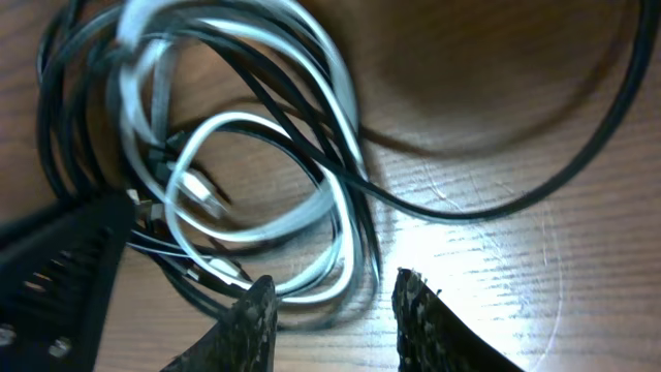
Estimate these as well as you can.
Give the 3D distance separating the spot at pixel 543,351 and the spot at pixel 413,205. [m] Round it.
0.09 m.

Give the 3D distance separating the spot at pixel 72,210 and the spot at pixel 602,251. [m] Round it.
0.22 m.

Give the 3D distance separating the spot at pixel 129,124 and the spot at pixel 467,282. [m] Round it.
0.19 m.

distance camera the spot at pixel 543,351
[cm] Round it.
15 cm.

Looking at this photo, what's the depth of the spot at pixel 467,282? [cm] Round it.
15 cm.

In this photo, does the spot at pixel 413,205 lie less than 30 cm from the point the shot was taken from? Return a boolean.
True

